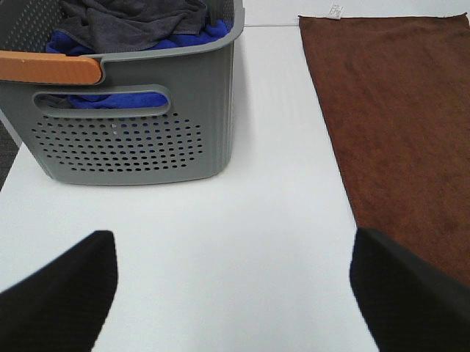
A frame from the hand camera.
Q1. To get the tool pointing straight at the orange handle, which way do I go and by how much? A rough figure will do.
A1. Left by 6 in and up by 1 in.

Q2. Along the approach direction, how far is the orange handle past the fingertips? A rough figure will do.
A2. About 8 in.

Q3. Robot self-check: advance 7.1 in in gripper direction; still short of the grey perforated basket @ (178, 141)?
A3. Yes.

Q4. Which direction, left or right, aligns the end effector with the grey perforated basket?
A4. Left.

